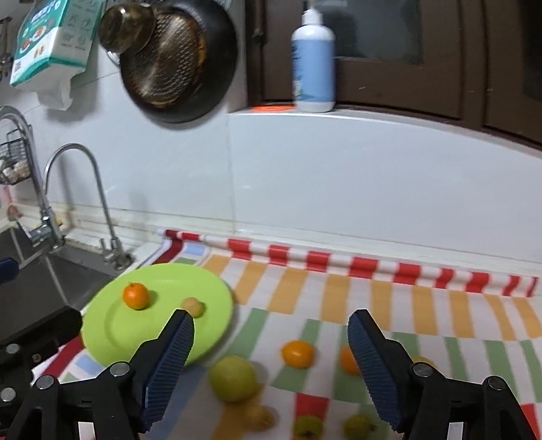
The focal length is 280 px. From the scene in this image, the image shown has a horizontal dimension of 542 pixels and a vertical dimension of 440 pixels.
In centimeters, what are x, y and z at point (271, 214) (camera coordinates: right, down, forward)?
(0.1, -0.9, 46.4)

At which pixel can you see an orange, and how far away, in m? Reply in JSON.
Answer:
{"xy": [298, 353], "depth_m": 0.279}

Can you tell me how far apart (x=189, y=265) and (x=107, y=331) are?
173 mm

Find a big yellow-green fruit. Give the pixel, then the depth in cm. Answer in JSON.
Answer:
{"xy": [233, 378], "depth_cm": 23.5}

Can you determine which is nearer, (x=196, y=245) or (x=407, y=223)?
(x=407, y=223)

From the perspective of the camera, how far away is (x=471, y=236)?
1.208 ft

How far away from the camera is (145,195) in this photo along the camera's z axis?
531 millimetres

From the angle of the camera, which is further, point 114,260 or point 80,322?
point 114,260

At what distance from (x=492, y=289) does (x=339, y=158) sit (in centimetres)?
35.3

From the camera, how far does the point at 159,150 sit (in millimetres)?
474

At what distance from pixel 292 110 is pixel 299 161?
8.2 cm

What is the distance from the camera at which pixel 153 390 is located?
0.216 feet

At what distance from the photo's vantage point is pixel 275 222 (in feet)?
1.537

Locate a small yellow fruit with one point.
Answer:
(193,306)

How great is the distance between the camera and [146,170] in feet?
1.652

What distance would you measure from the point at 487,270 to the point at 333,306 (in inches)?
11.15

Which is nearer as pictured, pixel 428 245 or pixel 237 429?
pixel 237 429

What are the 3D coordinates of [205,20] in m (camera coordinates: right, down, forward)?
(-0.091, -0.282, 0.311)

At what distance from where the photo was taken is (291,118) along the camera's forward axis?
0.386m

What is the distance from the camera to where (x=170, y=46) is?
33.5 centimetres

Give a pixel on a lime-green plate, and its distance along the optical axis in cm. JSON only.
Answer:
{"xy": [117, 334], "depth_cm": 31.6}
